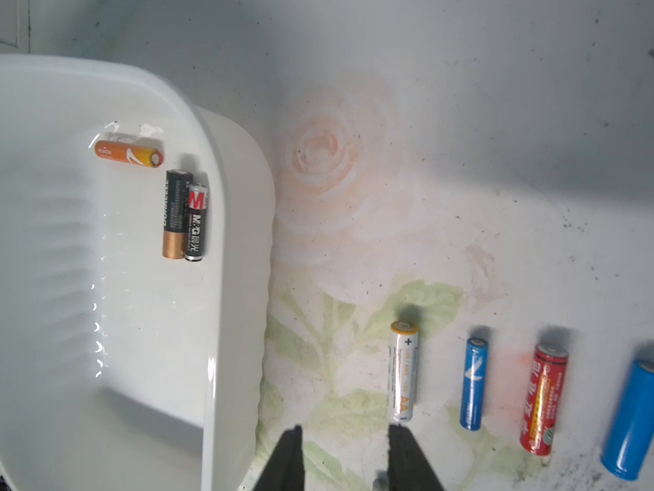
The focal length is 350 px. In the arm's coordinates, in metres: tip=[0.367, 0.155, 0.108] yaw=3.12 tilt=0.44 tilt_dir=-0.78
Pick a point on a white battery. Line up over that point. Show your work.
White battery: at (402, 329)
Going straight down, the gripper lands at: (337, 440)
Gap right in the image ≈ 0.005 m
Gap up in the image ≈ -0.004 m
Image right, in the arm's axes = (cos(yaw), sin(yaw)) = (cos(3.12), sin(3.12)) = (-1.000, 0.022)
Image up, in the arm's axes = (-sin(yaw), cos(yaw)) = (-0.022, -1.000)
Move = gap right * image right + gap up * image up = 0.005 * (-1.000, 0.022) + (-0.004) * (-0.022, -1.000) = (-0.005, 0.004) m
New position = tip + move = (0.367, 0.155) + (-0.005, 0.004) = (0.362, 0.159) m
Length of the move = sqrt((-0.005)^2 + 0.004^2) = 0.006 m
Lined up to begin with (within 0.02 m)? 0.006 < 0.02, so yes
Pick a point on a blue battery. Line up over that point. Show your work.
Blue battery: at (651, 380)
Going straight down, the gripper lands at: (337, 440)
Gap right in the image ≈ 0.108 m
Gap up in the image ≈ -0.010 m (measured in the arm's xy plane; from this camera angle, the point appears above the landing spot)
Image right, in the arm's axes = (cos(yaw), sin(yaw)) = (cos(3.12), sin(3.12)) = (-1.000, 0.022)
Image up, in the arm's axes = (-sin(yaw), cos(yaw)) = (-0.022, -1.000)
Move = gap right * image right + gap up * image up = 0.108 * (-1.000, 0.022) + (-0.010) * (-0.022, -1.000) = (-0.108, 0.012) m
New position = tip + move = (0.367, 0.155) + (-0.108, 0.012) = (0.259, 0.167) m
Length of the move = sqrt((-0.108)^2 + 0.012^2) = 0.109 m
Lined up to begin with (within 0.02 m)? 0.109 >= 0.02, so no
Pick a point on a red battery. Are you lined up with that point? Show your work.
Red battery: at (549, 365)
Going straight down, the gripper lands at: (337, 440)
Gap right in the image ≈ 0.071 m
Gap up in the image ≈ -0.009 m (measured in the arm's xy plane; from this camera angle, the point appears above the landing spot)
Image right, in the arm's axes = (cos(yaw), sin(yaw)) = (cos(3.12), sin(3.12)) = (-1.000, 0.022)
Image up, in the arm's axes = (-sin(yaw), cos(yaw)) = (-0.022, -1.000)
Move = gap right * image right + gap up * image up = 0.071 * (-1.000, 0.022) + (-0.009) * (-0.022, -1.000) = (-0.071, 0.011) m
New position = tip + move = (0.367, 0.155) + (-0.071, 0.011) = (0.296, 0.166) m
Length of the move = sqrt((-0.071)^2 + 0.011^2) = 0.072 m
Lined up (within 0.02 m)? 0.072 >= 0.02, so no
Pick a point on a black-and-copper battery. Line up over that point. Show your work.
Black-and-copper battery: at (176, 177)
Going straight down, the gripper lands at: (337, 440)
Gap right in the image ≈ -0.124 m
Gap up in the image ≈ 0.066 m
Image right, in the arm's axes = (cos(yaw), sin(yaw)) = (cos(3.12), sin(3.12)) = (-1.000, 0.022)
Image up, in the arm's axes = (-sin(yaw), cos(yaw)) = (-0.022, -1.000)
Move = gap right * image right + gap up * image up = -0.124 * (-1.000, 0.022) + 0.066 * (-0.022, -1.000) = (0.123, -0.069) m
New position = tip + move = (0.367, 0.155) + (0.123, -0.069) = (0.490, 0.086) m
Length of the move = sqrt(0.123^2 + (-0.069)^2) = 0.141 m
Lined up to begin with (within 0.02 m)? 0.141 >= 0.02, so no
